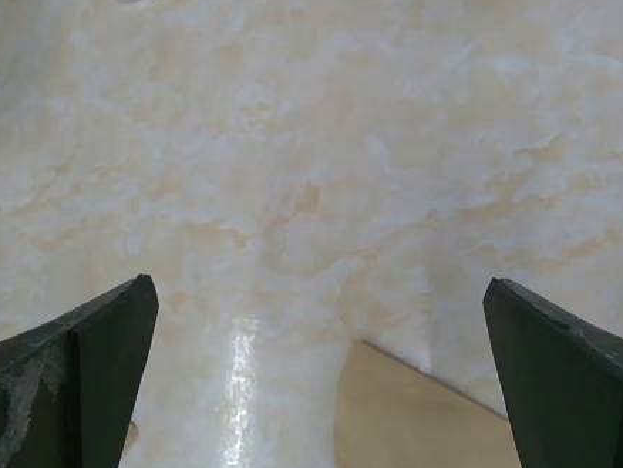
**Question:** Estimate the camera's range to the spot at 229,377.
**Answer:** About 34.7 cm.

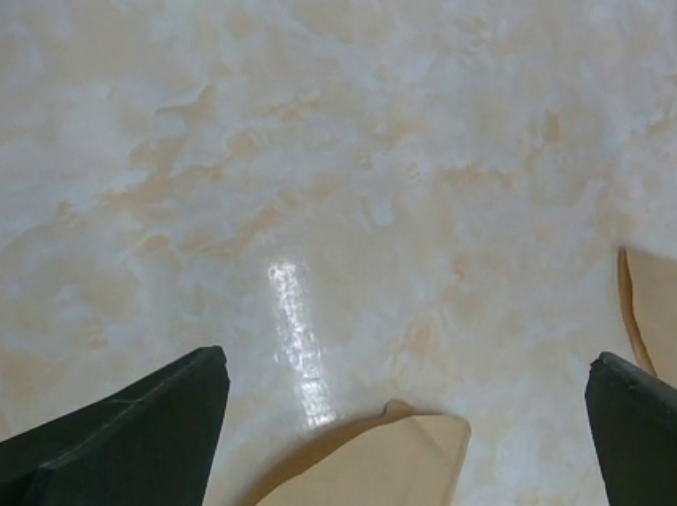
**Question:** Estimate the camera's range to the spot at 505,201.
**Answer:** About 35.4 cm.

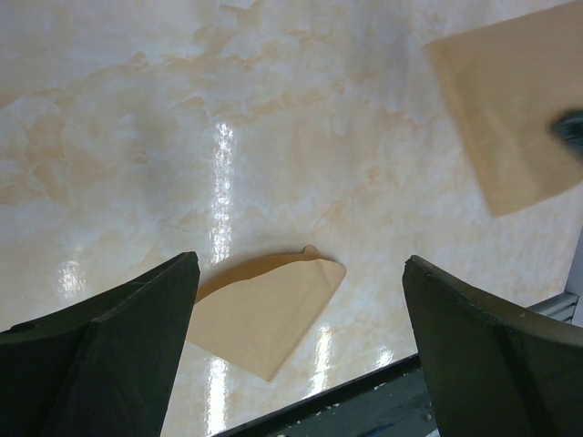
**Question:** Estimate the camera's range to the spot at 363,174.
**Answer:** About 29.6 cm.

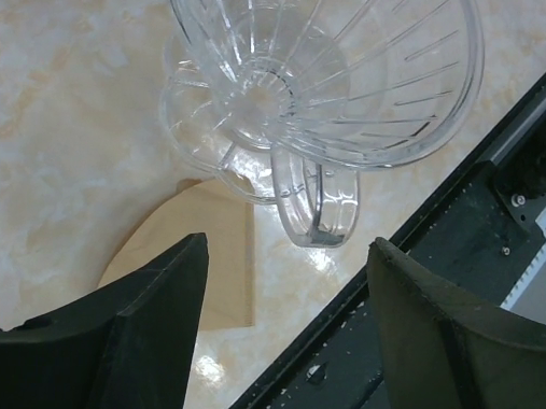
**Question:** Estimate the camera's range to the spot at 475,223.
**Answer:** About 40.4 cm.

